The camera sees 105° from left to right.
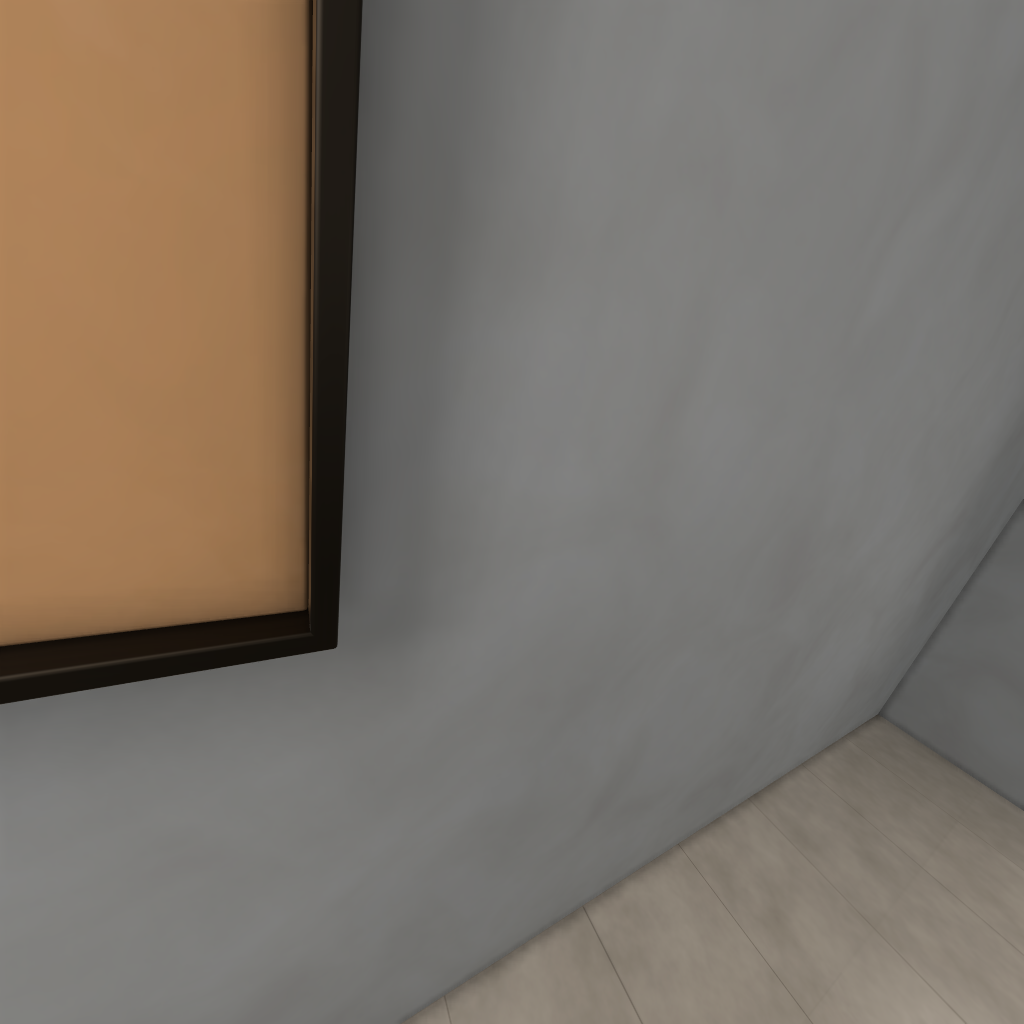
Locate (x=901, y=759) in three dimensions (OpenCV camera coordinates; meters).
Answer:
(2.242, 1.425, 2.251)

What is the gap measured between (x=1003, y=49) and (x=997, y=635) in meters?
2.782

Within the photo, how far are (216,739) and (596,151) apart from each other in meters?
0.805

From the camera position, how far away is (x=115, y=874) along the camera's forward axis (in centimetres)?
48.7

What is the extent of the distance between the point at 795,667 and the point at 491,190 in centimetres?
170.2

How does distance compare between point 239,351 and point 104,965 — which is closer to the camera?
point 239,351

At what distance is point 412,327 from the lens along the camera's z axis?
0.401 meters

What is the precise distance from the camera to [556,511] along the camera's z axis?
1.934 ft

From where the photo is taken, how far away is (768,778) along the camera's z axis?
1878 mm

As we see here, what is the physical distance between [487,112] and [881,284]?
0.824 metres

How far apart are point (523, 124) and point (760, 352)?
1.670 feet

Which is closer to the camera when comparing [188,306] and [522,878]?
[188,306]

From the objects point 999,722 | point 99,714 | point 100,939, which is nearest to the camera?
point 99,714

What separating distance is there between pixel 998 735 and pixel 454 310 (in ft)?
11.601

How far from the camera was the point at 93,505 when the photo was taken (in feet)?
0.951

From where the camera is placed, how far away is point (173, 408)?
11.39 inches

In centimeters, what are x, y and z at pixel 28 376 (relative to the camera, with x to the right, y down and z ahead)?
(-31.0, -8.7, 25.1)

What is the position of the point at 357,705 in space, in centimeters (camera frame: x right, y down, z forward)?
(-22.1, 27.7, 55.9)

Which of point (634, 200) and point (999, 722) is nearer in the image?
point (634, 200)

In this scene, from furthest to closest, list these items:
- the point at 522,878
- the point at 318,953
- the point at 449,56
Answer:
the point at 522,878
the point at 318,953
the point at 449,56

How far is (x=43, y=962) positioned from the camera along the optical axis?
19.25 inches

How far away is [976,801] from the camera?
81.60 inches

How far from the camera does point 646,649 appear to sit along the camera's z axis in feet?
2.861
